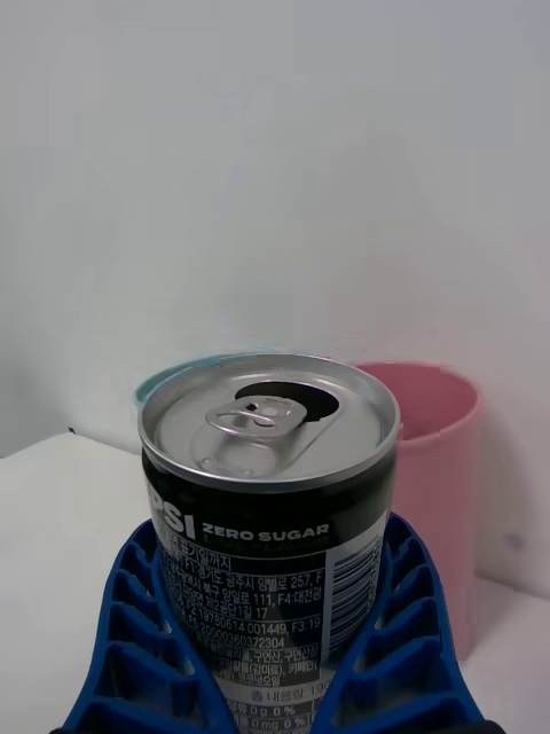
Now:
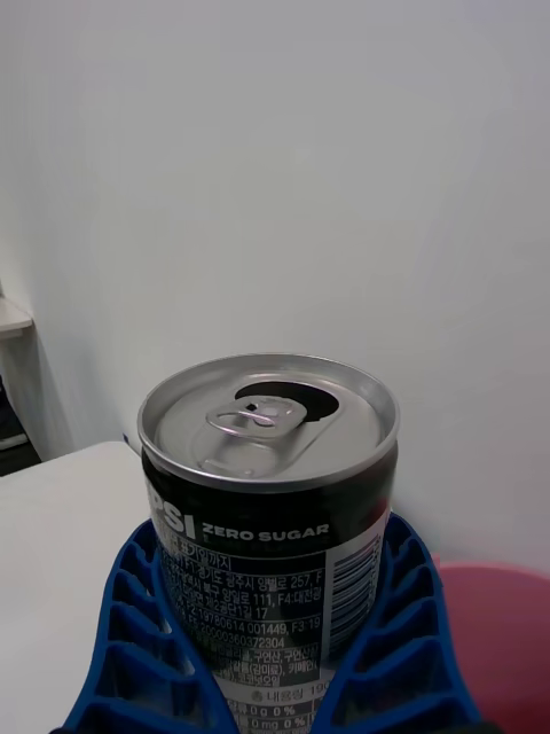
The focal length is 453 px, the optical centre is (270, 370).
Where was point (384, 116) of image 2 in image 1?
[239, 115]
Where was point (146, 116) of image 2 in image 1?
[62, 137]
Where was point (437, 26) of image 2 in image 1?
[258, 62]
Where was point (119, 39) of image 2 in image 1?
[30, 80]
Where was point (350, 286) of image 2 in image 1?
[238, 227]
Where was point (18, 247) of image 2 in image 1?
out of view
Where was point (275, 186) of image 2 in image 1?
[177, 171]
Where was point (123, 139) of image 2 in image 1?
[41, 159]
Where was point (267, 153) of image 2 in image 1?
[167, 150]
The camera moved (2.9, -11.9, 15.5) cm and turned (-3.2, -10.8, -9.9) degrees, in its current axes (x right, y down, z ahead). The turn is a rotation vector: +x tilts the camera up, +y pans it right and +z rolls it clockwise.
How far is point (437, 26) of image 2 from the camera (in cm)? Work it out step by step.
Match in image 1: (258, 62)
Lens distortion: too large to triangulate
Depth by eye: about 23.2 cm
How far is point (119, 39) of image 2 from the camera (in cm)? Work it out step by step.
Match in image 1: (30, 80)
Lens distortion: too large to triangulate
Depth by eye: about 50.3 cm
